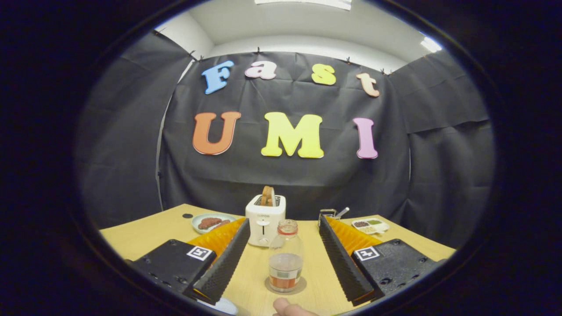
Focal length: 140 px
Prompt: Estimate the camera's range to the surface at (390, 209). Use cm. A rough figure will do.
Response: 75 centimetres

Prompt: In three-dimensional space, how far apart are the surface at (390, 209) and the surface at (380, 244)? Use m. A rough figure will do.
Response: 1.00 metres

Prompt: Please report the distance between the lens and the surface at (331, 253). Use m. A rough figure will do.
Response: 0.09 metres

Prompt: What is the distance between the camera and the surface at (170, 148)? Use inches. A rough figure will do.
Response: 28 inches

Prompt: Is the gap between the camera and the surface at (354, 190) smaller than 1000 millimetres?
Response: Yes

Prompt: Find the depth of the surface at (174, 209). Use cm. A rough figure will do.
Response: 52 centimetres

